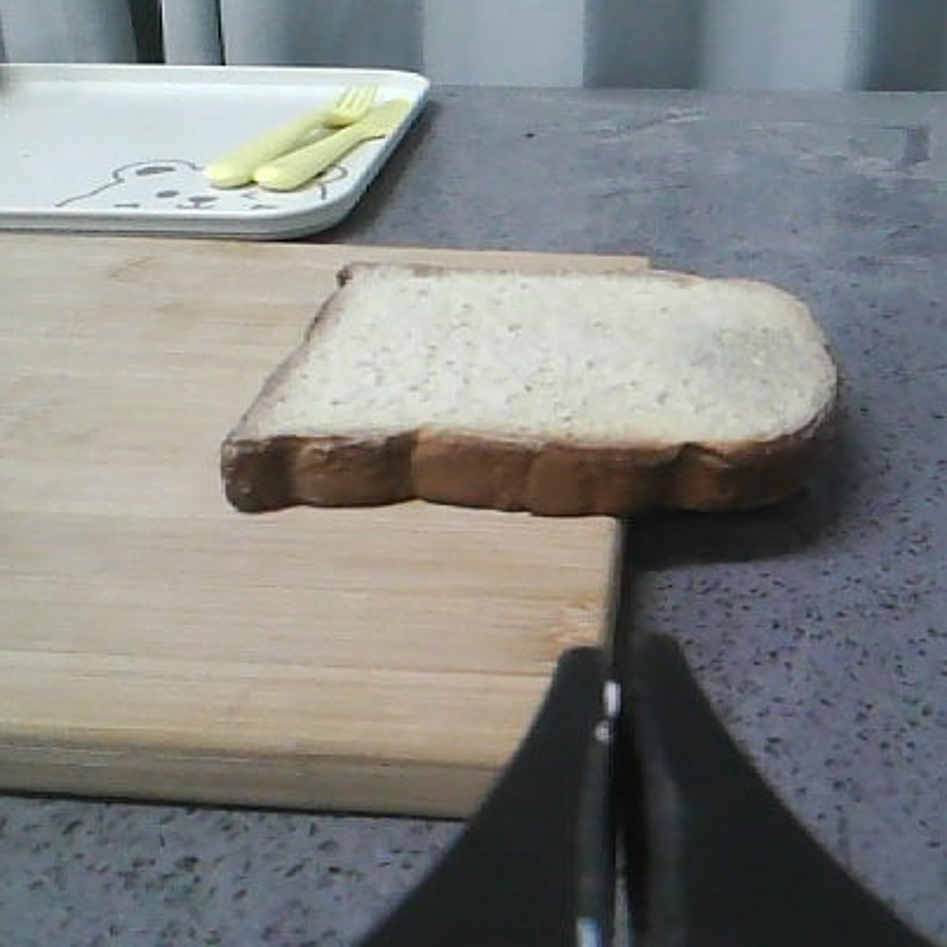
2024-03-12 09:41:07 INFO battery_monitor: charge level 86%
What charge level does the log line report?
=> The log line reports a charge level of 86%.
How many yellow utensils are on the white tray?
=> Two.
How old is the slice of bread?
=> Can't tell from the photo.
Distance, please: fingertips to the bread at 548,391. [centimeters] A rough figure will do. Answer in JSON.
=> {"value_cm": 16}
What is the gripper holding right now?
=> The gripper isn't holding anything.
